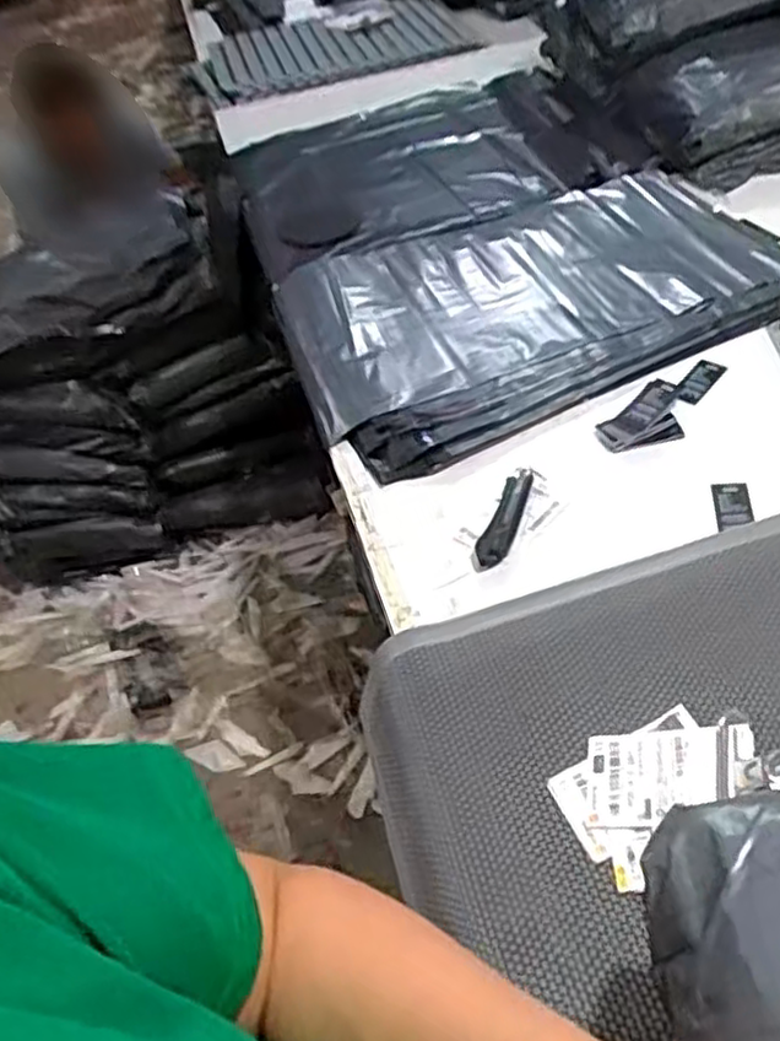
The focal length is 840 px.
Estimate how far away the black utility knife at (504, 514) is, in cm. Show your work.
Opposite edges: (530, 469), (479, 571)
Physical size across the line of sight: about 12.4 cm
Apparent size = sqrt((530 - 479)^2 + (571 - 469)^2) = 114 px
Depth = focal length * physical size / apparent size = 840 * 12.4 / 114 = 91.4 cm
